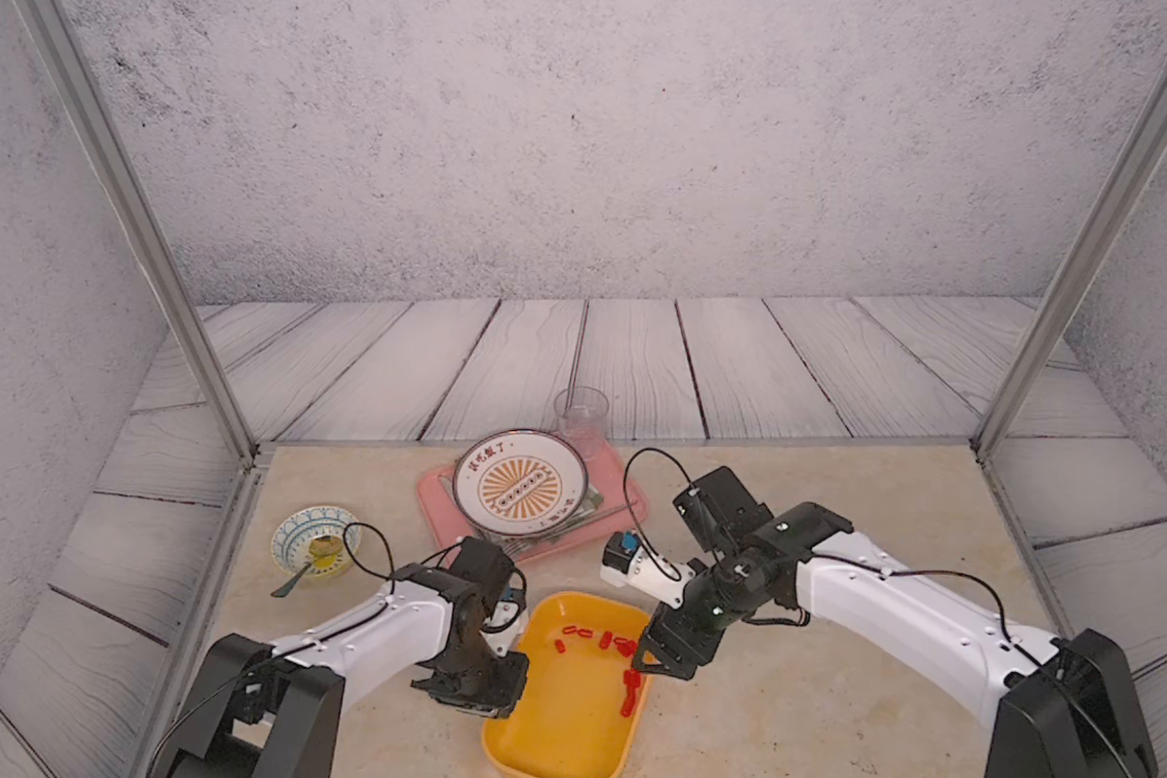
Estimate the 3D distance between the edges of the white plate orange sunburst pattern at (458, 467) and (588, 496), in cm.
20.2
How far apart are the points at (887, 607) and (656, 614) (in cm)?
26.0
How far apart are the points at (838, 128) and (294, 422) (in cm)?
87.3
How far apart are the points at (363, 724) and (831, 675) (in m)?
0.576
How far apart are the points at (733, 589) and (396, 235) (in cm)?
63.4
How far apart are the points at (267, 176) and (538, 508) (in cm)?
54.7
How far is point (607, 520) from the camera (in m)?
1.136
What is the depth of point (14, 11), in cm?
77.8
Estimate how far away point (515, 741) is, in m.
0.923
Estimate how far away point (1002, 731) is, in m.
0.475
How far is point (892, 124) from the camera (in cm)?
90.6
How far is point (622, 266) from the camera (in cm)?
104.5
